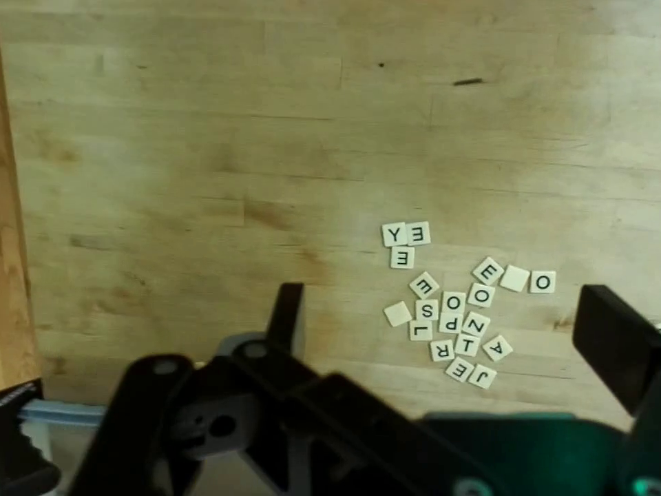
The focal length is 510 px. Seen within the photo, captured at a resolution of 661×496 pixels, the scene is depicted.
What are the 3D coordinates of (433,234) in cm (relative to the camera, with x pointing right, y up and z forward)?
(8.4, 1.1, 41.1)

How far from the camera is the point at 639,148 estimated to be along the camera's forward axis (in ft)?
1.223

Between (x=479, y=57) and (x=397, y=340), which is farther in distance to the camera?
(x=397, y=340)

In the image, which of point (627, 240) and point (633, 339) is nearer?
point (633, 339)

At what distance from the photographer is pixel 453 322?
1.394 feet

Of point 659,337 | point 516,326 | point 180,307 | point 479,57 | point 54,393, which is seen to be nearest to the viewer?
point 659,337

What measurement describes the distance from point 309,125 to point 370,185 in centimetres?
6.8

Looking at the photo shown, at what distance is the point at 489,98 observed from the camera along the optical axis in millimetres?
379

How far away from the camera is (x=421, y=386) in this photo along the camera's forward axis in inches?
17.74

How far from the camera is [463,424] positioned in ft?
0.305

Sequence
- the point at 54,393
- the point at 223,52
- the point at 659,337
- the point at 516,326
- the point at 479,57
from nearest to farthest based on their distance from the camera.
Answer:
the point at 659,337
the point at 479,57
the point at 223,52
the point at 516,326
the point at 54,393

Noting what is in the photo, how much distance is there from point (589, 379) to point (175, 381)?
16.56 inches

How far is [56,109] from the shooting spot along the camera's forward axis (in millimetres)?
428

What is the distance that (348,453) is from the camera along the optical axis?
0.265 feet

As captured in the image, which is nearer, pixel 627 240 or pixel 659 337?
pixel 659 337

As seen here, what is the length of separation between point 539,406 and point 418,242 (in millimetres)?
185

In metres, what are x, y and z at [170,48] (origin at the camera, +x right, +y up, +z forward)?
(-0.126, 0.157, 0.403)

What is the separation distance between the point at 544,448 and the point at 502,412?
0.411 meters

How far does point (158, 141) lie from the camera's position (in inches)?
16.60

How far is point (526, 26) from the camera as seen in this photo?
362 mm

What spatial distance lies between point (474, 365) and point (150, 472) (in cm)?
39.3

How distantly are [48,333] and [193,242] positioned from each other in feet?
0.589

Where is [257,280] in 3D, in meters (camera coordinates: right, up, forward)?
(-0.063, -0.028, 0.443)
